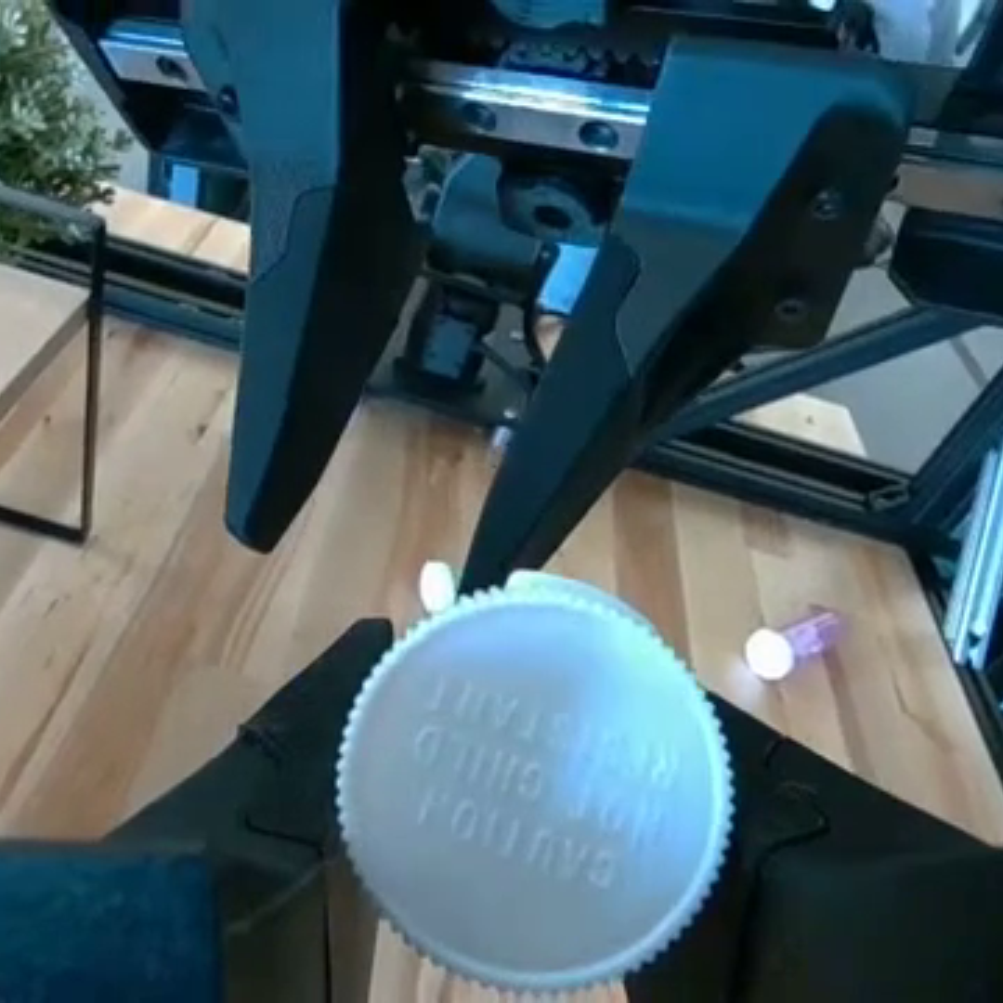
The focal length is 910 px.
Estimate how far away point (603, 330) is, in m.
0.133
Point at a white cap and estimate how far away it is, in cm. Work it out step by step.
Position in the image: (533, 753)
Edges: (392, 649), (676, 932)
Apparent size = √((676 - 392)² + (932 - 649)²) = 401 px
True size ≈ 2.7 cm
Distance = focal length × true size / apparent size = 910 × 2.7 / 401 = 6.1 cm
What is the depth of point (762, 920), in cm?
6.0
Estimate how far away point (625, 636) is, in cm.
6.4
